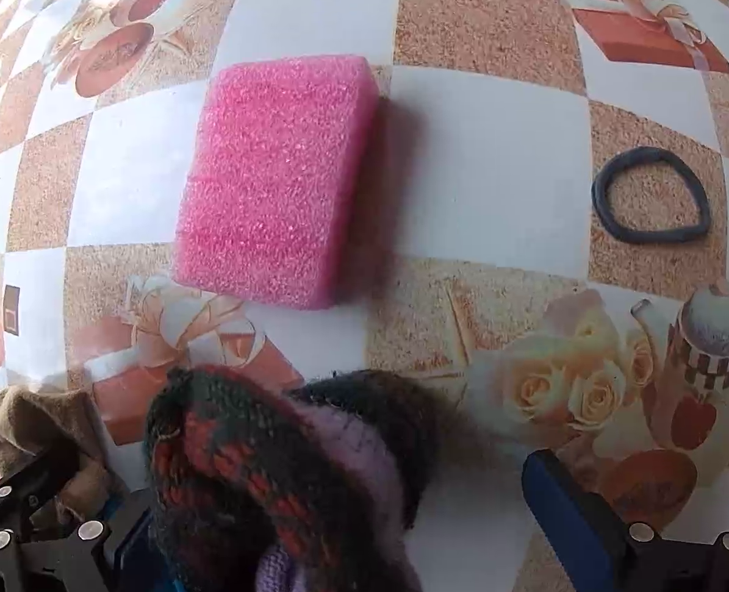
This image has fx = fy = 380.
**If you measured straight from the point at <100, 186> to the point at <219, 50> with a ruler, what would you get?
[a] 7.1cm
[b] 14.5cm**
[a]

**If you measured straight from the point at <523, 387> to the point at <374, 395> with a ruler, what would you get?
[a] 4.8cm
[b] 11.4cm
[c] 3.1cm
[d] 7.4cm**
[a]

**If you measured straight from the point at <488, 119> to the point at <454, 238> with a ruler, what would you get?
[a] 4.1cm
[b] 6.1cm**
[a]

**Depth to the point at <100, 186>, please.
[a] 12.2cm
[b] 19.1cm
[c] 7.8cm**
[a]

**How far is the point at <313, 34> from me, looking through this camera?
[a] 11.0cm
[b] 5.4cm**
[a]

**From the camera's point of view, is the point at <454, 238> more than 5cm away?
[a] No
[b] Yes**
[b]

